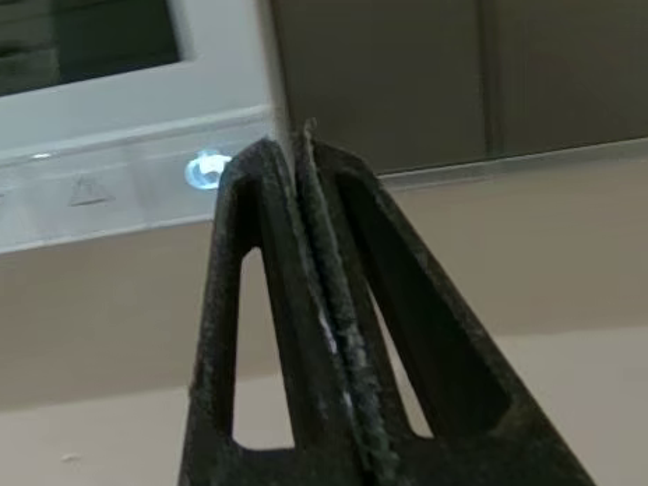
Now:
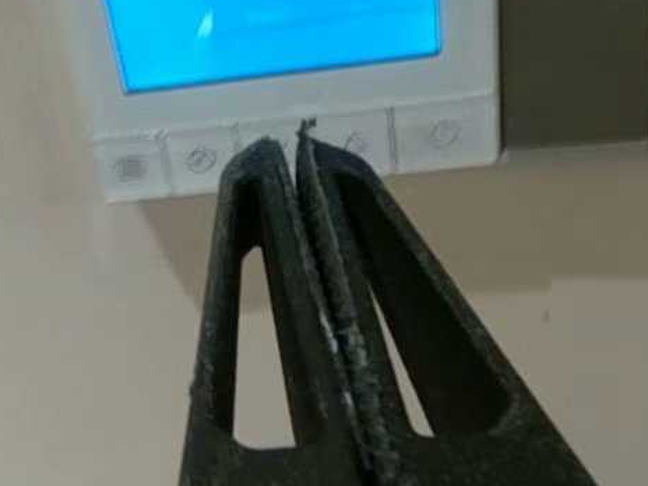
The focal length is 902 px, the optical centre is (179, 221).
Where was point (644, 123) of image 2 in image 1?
[483, 139]
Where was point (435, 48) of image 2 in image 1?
[183, 53]
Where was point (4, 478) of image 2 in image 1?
out of view
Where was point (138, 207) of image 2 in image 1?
out of view
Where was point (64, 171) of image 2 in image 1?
out of view
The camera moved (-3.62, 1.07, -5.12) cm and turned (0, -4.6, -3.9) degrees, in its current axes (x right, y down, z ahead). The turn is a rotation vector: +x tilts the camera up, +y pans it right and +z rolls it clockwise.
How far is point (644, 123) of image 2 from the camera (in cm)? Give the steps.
In image 1: (483, 139)
Lens distortion: small
With the camera's turn undone = (483, 139) rotated by (0, 4.6, 3.9) degrees = (571, 160)
Parallax in x = 571 − 644 = -73 px
Pixels from centre = 571 − 179 = 392 px
Depth = (focal length × move right − pixels from centre × move ahead) ÷ parallax = (902 × (-3.62) − 392 × (-5.12)) ÷ (-73) = (-3265.24 − (-2007.04)) ÷ (-73) = -1258.2 ÷ (-73) = 17.2 cm
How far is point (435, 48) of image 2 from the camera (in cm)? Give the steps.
In image 1: (183, 53)
Lens distortion: small
With the camera's turn undone = (183, 53) rotated by (0, 4.6, 3.9) degrees = (267, 55)
Parallax in x = 267 − 435 = -168 px
Pixels from centre = 267 − 179 = 88 px
Depth = (focal length × move right − pixels from centre × move ahead) ÷ parallax = (902 × (-3.62) − 88 × (-5.12)) ÷ (-168) = (-3265.24 − (-450.56)) ÷ (-168) = -2814.68 ÷ (-168) = 16.8 cm
